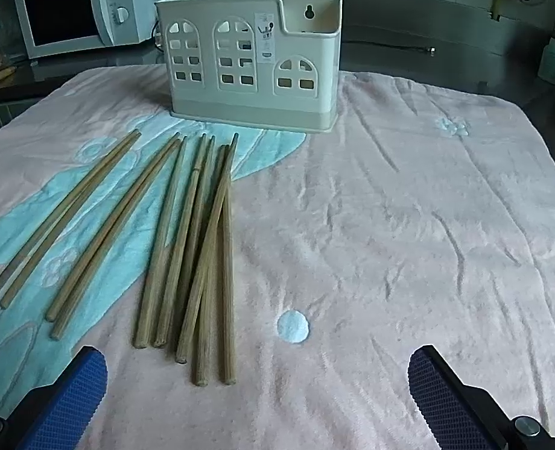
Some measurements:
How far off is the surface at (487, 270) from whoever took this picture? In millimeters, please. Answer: Estimated at 236 millimeters.
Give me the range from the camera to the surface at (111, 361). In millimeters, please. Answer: It's roughly 188 millimeters from the lens.
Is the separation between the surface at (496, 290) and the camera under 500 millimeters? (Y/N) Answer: Y.
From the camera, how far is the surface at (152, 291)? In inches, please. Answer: Around 9 inches.
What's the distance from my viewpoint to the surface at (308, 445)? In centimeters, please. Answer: About 16 centimeters from the camera.
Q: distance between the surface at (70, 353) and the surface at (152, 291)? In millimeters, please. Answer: Somewhere around 67 millimeters.
